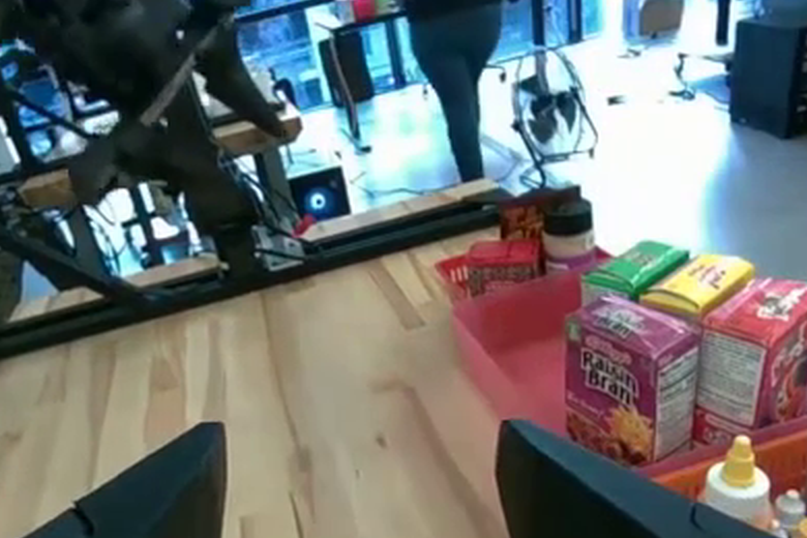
1. Toward the small red-ended carton near (764, 327): must the purple Raisin Bran box near (632, 346) shift left or right in the frame?
right
2. In relation to the small red-ended carton near (764, 327), is the green box near (632, 272) right or left in the image?
left
